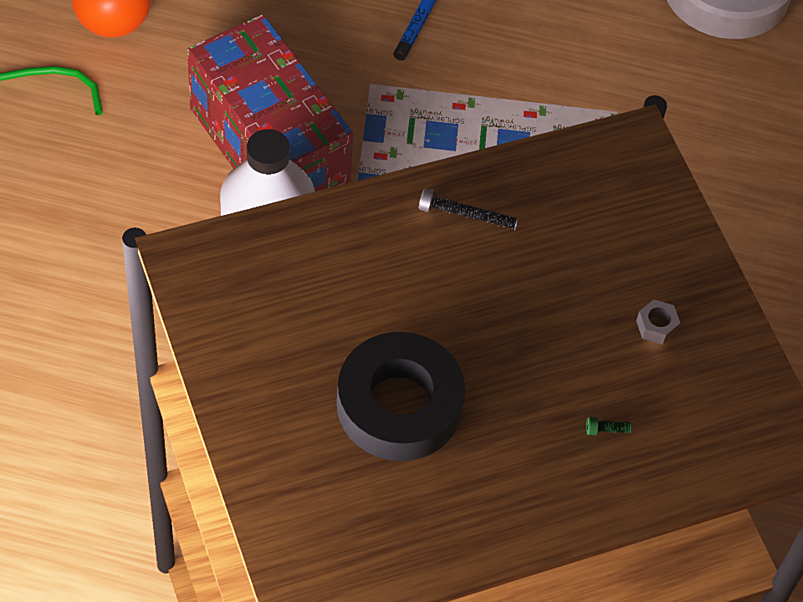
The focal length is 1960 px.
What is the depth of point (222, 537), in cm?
111.4
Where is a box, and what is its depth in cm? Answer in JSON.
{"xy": [267, 94], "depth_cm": 153.9}
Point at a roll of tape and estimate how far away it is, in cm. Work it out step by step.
Location: (392, 427)
Endpoints: (400, 332), (400, 460)
Span in the image = 460 - 332 = 128 px
True span: about 6.7 cm
Depth = focal length * true span / span in the image = 1960 * 6.7 / 128 = 102.6 cm
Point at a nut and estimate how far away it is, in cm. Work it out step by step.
Location: (662, 313)
Endpoints: (638, 316), (677, 327)
Span in the image = sqrt((677 - 638)^2 + (327 - 316)^2) = 41 px
True span: about 2.1 cm
Depth = focal length * true span / span in the image = 1960 * 2.1 / 41 = 100.4 cm
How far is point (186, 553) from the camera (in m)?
1.260
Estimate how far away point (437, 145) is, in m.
1.624
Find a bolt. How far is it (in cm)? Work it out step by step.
Location: (464, 210)
Endpoints: (421, 198), (517, 222)
Span in the image = sqrt((517 - 421)^2 + (222 - 198)^2) = 99 px
True span: about 5.3 cm
Depth = focal length * true span / span in the image = 1960 * 5.3 / 99 = 104.9 cm
